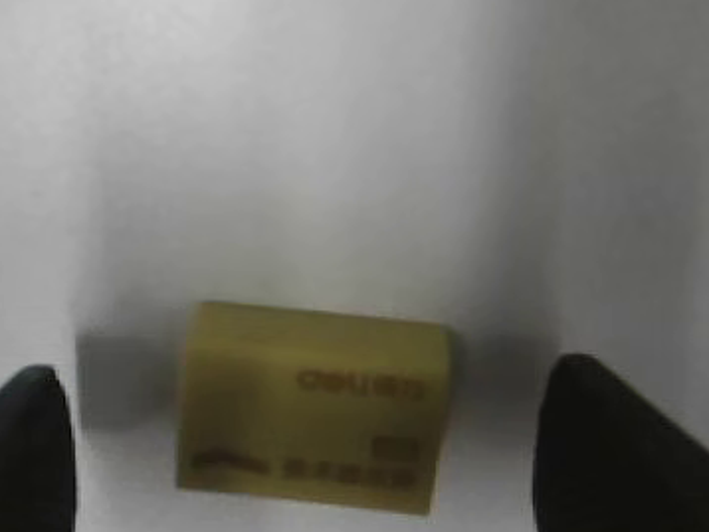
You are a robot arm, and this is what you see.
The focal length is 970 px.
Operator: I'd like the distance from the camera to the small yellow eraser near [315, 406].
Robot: Approx. 114 mm
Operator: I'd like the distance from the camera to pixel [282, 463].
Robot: Approx. 118 mm
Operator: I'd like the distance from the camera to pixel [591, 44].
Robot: Approx. 104 mm
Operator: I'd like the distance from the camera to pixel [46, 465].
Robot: Approx. 108 mm
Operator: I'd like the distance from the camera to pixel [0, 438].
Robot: Approx. 97 mm
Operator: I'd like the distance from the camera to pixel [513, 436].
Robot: Approx. 125 mm
